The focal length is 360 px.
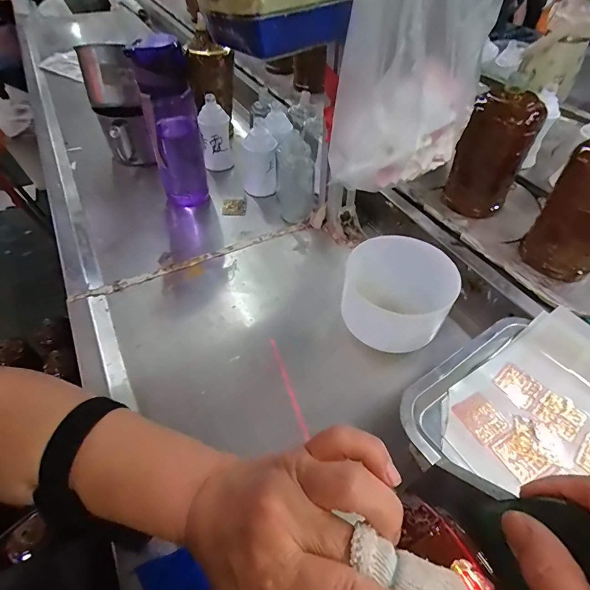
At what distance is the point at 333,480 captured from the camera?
165 millimetres

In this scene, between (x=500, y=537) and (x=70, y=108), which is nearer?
(x=500, y=537)

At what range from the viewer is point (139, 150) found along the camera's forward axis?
61.5 centimetres

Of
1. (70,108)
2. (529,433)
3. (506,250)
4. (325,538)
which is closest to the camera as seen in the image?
(325,538)

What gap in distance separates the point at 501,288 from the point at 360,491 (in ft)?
1.226

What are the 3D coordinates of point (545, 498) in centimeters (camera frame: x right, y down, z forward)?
(12.9, 10.4, 18.5)

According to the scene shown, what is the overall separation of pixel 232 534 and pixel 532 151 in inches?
26.58

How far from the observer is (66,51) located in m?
0.832

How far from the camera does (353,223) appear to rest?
552mm

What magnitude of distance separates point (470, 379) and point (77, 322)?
1.477ft

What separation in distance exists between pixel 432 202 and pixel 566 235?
0.593 ft

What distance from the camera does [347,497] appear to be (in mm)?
159

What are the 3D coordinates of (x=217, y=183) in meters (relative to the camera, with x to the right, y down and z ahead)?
(-0.144, -0.207, 0.663)

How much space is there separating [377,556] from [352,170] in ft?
0.973

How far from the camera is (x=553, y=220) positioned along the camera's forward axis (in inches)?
17.34

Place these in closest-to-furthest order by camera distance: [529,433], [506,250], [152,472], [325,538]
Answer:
1. [325,538]
2. [152,472]
3. [529,433]
4. [506,250]

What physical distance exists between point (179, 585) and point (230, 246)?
1.279 feet

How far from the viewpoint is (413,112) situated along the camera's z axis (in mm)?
320

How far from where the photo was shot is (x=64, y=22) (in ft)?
3.803

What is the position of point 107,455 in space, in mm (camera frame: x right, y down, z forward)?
(-119, 102, 228)

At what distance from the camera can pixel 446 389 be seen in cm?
33.3

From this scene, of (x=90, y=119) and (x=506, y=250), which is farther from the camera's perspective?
(x=90, y=119)
